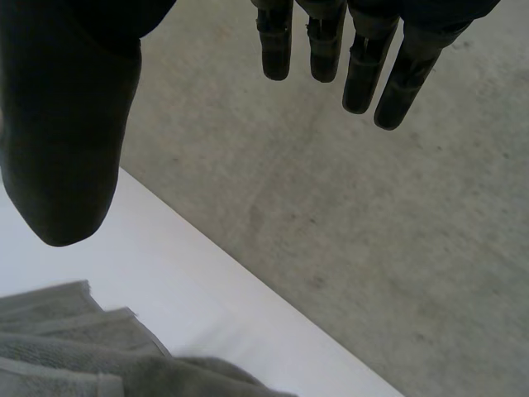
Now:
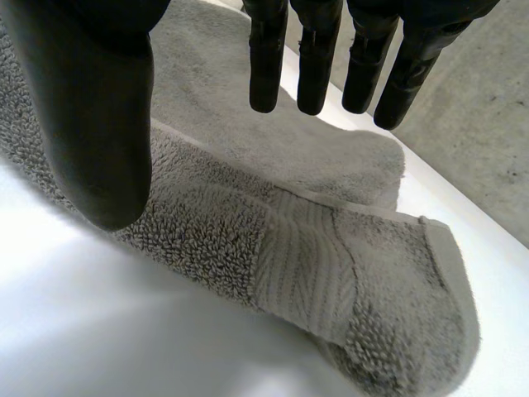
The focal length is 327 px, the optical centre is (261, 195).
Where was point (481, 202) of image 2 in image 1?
[300, 306]
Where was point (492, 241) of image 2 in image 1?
[308, 351]
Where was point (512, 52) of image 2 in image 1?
[299, 180]
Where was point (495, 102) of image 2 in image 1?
[295, 220]
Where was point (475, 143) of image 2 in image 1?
[287, 255]
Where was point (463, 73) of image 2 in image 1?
[268, 195]
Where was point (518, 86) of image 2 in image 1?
[308, 207]
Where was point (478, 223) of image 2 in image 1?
[297, 334]
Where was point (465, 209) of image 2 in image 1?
[286, 320]
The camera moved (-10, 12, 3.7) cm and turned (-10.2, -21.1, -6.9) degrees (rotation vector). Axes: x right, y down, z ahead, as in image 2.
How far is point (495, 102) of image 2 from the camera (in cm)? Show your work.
In image 1: (295, 220)
Lens distortion: small
Without the rotation = (295, 220) rotated by (10.2, 21.1, 6.9) degrees = (428, 173)
Parallax in y = 173 - 102 = 71 px
Pixels from centre = 173 - 195 = -22 px
Depth = (focal length * move down - pixels from centre * move ahead) / parallax = (327 * 12 - (-22) * 3.7) / 71 = (3924 - (-81.4)) / 71 = 4005.4 / 71 = 56.4 cm
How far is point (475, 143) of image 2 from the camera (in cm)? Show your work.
In image 1: (287, 255)
Lens distortion: small
Without the rotation = (287, 255) rotated by (10.2, 21.1, 6.9) degrees = (411, 209)
Parallax in y = 209 - 143 = 66 px
Pixels from centre = 209 - 195 = 14 px
Depth = (focal length * move down - pixels from centre * move ahead) / parallax = (327 * 12 - 14 * 3.7) / 66 = (3924 - 51.8) / 66 = 3872.2 / 66 = 58.7 cm
